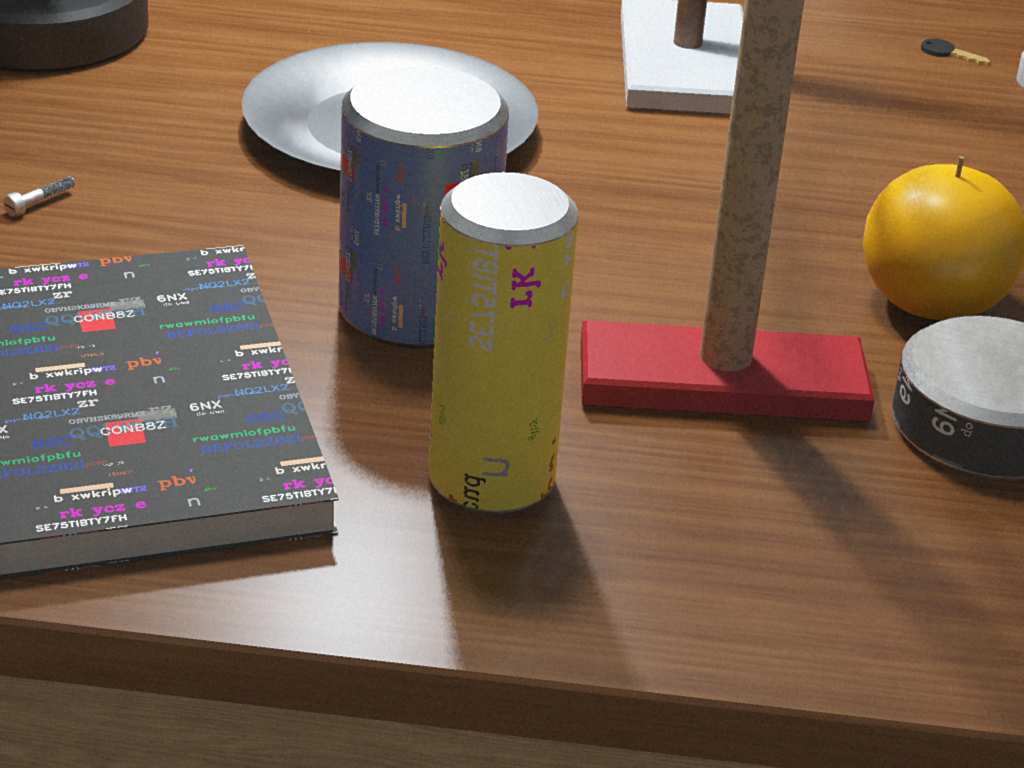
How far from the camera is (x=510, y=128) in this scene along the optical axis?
1.128m

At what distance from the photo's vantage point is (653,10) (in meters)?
1.261

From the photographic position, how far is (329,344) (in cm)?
96.6

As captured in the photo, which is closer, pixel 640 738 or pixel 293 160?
pixel 640 738

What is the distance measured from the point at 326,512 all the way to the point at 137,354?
131 mm

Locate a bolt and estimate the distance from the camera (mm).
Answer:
(20, 202), 1039 mm

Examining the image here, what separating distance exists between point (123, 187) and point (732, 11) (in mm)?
400

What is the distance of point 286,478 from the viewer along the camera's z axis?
850mm

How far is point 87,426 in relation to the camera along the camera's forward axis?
2.858ft

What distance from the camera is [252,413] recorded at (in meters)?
0.886

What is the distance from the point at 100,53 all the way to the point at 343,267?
29.8 cm

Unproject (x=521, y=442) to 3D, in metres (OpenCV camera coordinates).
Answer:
(0.004, 0.023, 0.845)

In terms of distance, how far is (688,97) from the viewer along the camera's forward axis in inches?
46.35

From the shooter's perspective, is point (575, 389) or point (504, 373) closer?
point (504, 373)

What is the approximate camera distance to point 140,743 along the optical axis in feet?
6.395

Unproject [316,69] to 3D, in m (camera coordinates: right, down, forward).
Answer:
(-0.109, -0.175, 1.176)

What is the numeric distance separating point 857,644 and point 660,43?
509mm
